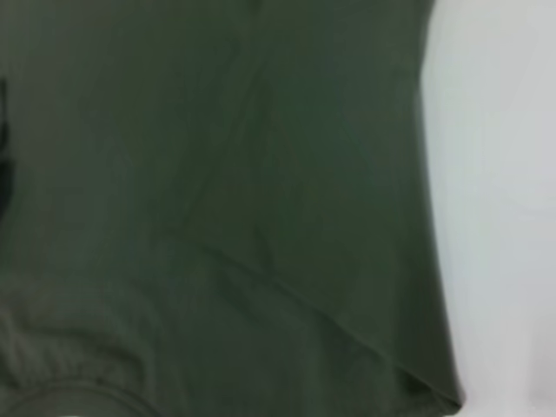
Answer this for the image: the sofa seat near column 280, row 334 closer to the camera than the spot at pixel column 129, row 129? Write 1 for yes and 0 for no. Not in this picture.
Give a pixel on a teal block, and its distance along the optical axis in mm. Teal block not visible.
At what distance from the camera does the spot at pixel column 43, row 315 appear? 396 millimeters.
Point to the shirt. column 217, row 217
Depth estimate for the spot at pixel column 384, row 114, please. 284 millimeters.
